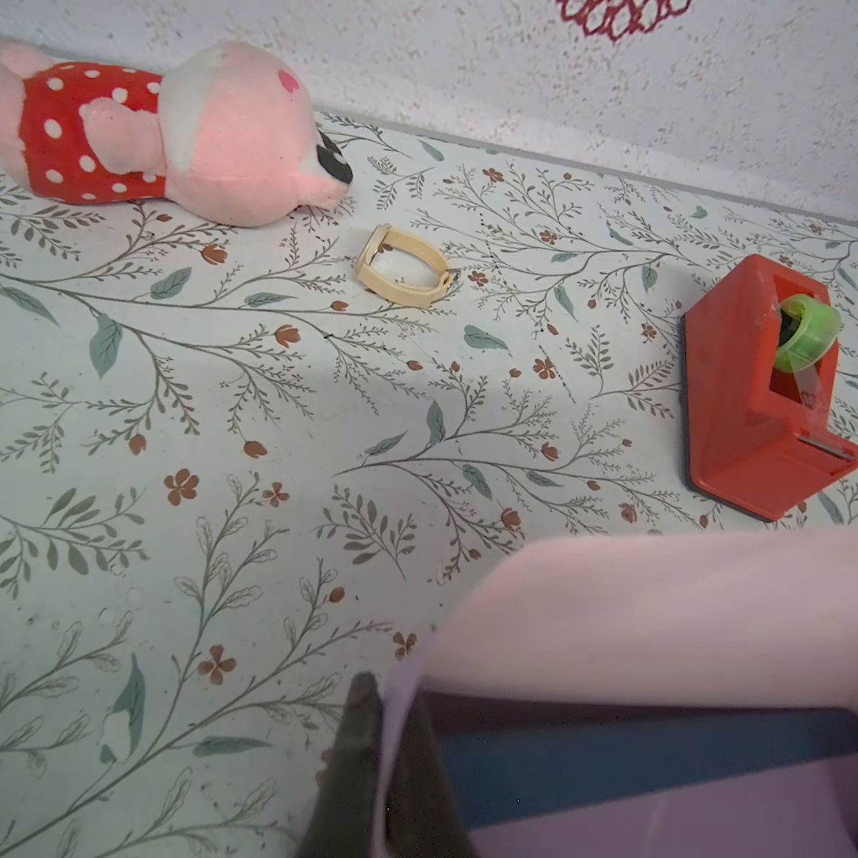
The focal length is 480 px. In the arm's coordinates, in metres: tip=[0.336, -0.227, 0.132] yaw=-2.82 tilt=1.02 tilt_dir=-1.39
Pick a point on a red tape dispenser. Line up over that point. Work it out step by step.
Red tape dispenser: pixel (768, 454)
Where the gripper would land: (314, 718)
Offset right in the image ≈ 0.237 m
Offset up in the image ≈ 0.116 m
Image right, in the arm's axes = (cos(yaw), sin(yaw)) = (cos(-2.82), sin(-2.82)) = (-0.949, -0.316)
Image up, in the arm's axes = (-sin(yaw), cos(yaw)) = (0.316, -0.949)
Move = offset right × image right + offset up × image up = 0.237 × (-0.949, -0.316) + 0.116 × (0.316, -0.949) = (-0.188, -0.185) m
Goal = tip + move = (0.336, -0.227) + (-0.188, -0.185) = (0.148, -0.412) m
Distance to move = √((-0.188)² + (-0.185)²) = 0.264 m
Lined up already (within 0.02 m)? 0.264 ≥ 0.02, so no
